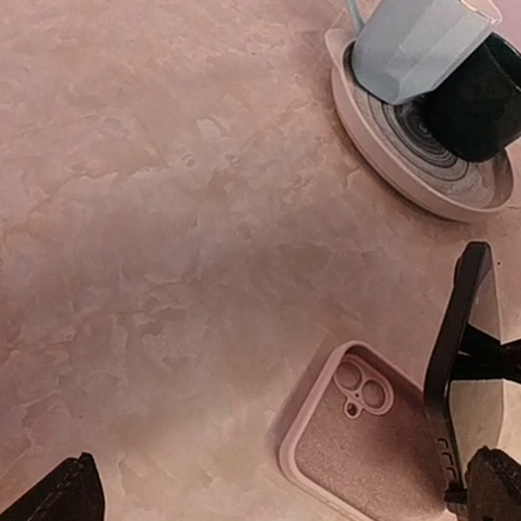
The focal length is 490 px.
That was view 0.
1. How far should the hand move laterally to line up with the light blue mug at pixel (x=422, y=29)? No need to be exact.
101 millimetres right
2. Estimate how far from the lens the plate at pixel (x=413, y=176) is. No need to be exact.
313 millimetres
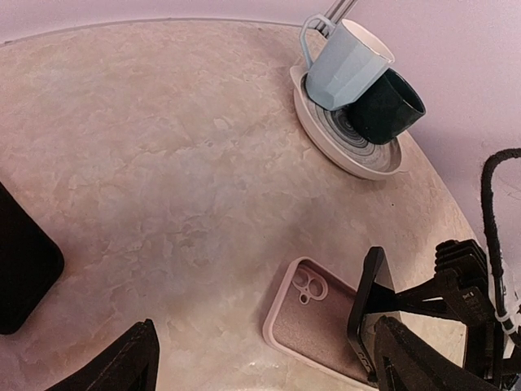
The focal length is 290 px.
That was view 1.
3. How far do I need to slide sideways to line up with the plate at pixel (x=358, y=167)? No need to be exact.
112 millimetres right
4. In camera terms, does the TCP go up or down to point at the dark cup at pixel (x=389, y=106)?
up
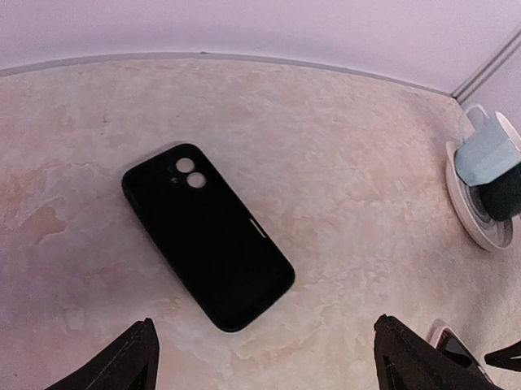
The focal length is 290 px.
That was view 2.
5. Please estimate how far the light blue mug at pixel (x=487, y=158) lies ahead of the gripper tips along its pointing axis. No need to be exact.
245 millimetres
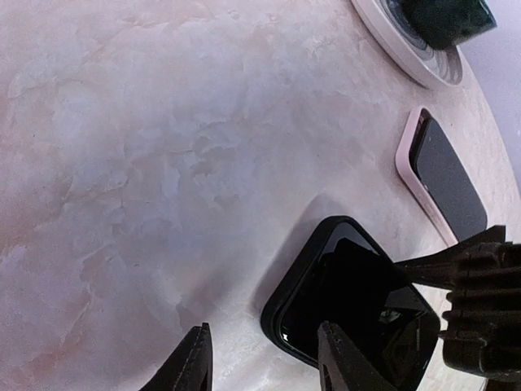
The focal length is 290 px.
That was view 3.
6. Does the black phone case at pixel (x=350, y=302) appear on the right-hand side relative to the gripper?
yep
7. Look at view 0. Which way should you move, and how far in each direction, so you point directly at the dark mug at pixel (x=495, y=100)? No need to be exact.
166 millimetres right and 39 millimetres up
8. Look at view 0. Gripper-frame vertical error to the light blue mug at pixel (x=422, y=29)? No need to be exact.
87 millimetres up
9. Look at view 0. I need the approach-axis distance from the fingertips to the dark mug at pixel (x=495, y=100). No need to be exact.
285 millimetres
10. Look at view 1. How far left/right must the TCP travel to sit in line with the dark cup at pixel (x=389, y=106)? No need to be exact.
164 millimetres right
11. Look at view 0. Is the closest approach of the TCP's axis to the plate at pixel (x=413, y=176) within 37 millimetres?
nope
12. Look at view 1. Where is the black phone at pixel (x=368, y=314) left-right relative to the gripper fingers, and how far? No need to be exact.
65 millimetres right
